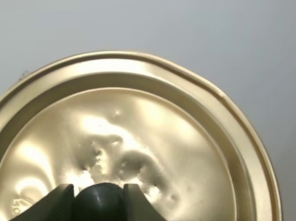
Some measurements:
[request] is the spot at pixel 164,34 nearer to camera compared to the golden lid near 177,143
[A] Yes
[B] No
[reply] [B]
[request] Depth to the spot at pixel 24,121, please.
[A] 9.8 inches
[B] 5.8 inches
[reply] [B]
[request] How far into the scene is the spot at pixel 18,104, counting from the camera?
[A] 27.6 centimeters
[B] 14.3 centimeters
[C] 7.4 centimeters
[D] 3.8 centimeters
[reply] [B]
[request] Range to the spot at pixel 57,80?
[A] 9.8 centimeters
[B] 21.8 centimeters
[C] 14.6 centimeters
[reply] [C]
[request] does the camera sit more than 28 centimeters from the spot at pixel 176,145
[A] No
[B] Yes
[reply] [A]
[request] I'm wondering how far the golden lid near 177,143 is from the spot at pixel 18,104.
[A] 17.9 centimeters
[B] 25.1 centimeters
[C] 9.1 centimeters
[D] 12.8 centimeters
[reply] [C]
